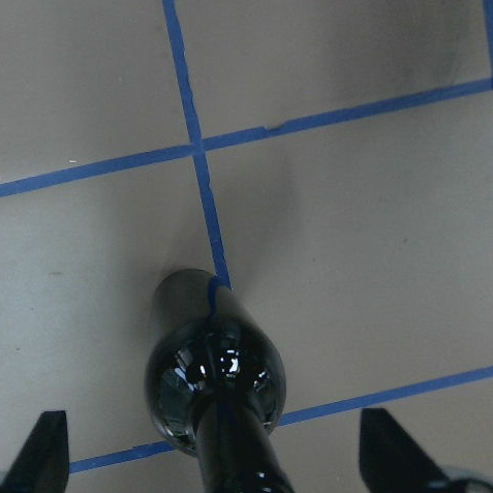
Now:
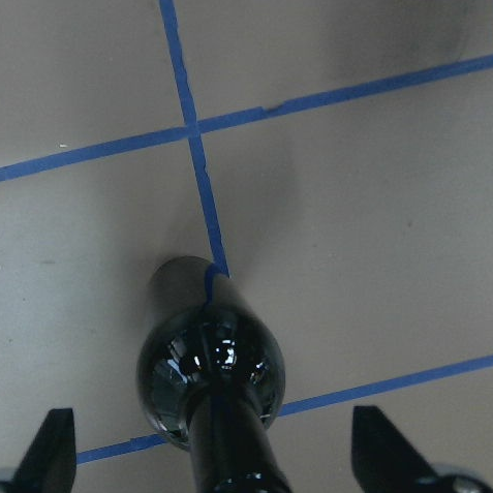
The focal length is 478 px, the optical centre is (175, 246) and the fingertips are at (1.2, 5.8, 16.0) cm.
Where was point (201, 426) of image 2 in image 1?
[207, 431]
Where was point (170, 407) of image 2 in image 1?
[177, 414]
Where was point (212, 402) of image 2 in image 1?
[218, 409]
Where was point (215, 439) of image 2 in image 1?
[223, 442]
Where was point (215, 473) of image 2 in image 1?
[222, 474]
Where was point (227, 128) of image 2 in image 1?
[231, 146]
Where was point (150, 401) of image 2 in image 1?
[157, 408]
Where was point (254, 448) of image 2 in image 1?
[258, 450]
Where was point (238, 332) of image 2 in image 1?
[241, 342]
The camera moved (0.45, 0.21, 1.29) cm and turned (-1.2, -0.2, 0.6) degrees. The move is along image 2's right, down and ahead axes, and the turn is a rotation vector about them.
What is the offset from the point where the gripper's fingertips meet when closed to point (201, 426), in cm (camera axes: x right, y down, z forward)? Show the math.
Match in image 1: (207, 431)
Lens distortion: small
Without the rotation = (207, 431) rotated by (1.2, 0.2, -0.6) degrees = (210, 419)
Shift in x = 210 - 201 = 9 px, too small to triangulate
Estimated depth ≈ 17.8 cm
Right of the camera = (x - centre x) · depth / focal length = (201 - 175) · 17.8 / 478 = 1.0 cm
Down from the camera = (y - centre y) · depth / focal length = (426 - 246) · 17.8 / 478 = 6.7 cm
Offset = (right, down, depth) - fingertips = (1.0, 6.7, 17.8) - (1.2, 5.8, 16.0) = (-0.2, 0.9, 1.8) cm
Would the fingertips close on that exact spot? no
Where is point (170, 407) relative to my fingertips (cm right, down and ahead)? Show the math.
Match in image 1: (177, 414)
Lens distortion: small
Without the rotation = (177, 414) rotated by (1.2, 0.2, -0.6) degrees = (180, 403)
Shift in x = 180 - 170 = 10 px
Pixels from centre = 180 - 175 = 5 px
Depth = (focal length · move right - pixels from centre · move ahead) / shift = (478 · 0.45 - 5 · 1.29) / 10 = (215.1 - 6.45) / 10 = 208.65 / 10 = 20.9 cm
Right of the camera = (x - centre x) · depth / focal length = (170 - 175) · 20.9 / 478 = -0.2 cm
Down from the camera = (y - centre y) · depth / focal length = (407 - 246) · 20.9 / 478 = 7.0 cm
Offset = (right, down, depth) - fingertips = (-0.2, 7.0, 20.9) - (1.2, 5.8, 16.0) = (-1.4, 1.2, 4.9) cm
Would the fingertips close on that exact spot? no
